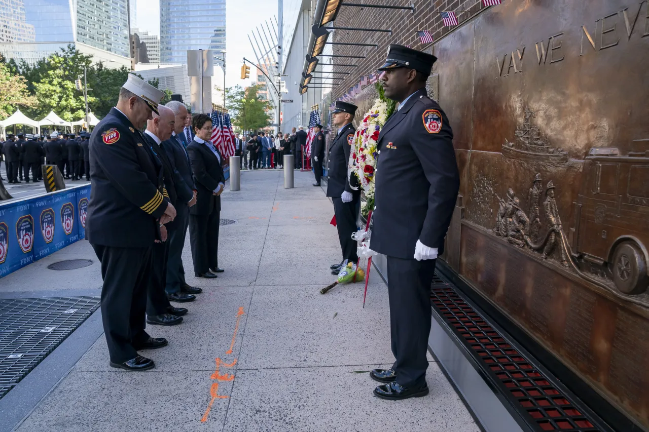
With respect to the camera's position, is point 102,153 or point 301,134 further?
point 301,134

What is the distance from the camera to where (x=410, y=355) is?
3059 millimetres

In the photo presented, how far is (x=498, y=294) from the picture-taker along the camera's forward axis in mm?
3824

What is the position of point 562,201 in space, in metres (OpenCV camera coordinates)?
(1.46, -0.09, 2.83)

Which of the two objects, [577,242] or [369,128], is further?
[369,128]

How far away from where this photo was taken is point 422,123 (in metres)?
2.77

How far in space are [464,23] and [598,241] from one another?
2848mm

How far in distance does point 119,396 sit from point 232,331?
124 centimetres

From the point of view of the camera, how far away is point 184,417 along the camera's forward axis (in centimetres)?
292

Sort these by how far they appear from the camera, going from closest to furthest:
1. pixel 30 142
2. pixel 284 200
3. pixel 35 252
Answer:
pixel 35 252 → pixel 284 200 → pixel 30 142

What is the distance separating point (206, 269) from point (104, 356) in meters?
2.20

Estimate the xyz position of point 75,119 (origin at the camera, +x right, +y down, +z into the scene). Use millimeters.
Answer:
(-25305, -9834, 46656)

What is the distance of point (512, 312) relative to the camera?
3.56 metres

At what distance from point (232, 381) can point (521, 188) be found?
8.30 feet

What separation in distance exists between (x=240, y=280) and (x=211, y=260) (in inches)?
20.9

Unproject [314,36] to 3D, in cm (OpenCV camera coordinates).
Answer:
(-20, -368, 941)

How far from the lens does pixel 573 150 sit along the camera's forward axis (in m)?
2.71

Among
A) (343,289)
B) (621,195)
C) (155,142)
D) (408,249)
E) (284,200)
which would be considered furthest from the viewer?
(284,200)

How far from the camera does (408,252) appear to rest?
9.69 ft

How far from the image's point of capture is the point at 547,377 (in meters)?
2.90

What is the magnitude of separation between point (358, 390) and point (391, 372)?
288mm

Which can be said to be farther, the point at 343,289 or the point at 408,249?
the point at 343,289

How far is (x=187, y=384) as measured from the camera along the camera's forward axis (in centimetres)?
333
